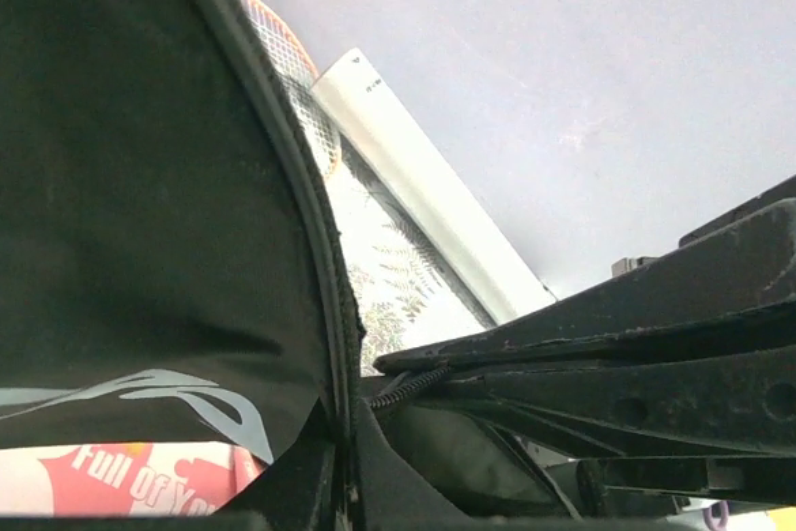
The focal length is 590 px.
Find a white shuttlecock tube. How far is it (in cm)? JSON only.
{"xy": [353, 94], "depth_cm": 56.8}
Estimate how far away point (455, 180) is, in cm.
60.5
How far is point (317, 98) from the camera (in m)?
0.590
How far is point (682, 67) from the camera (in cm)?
56.6
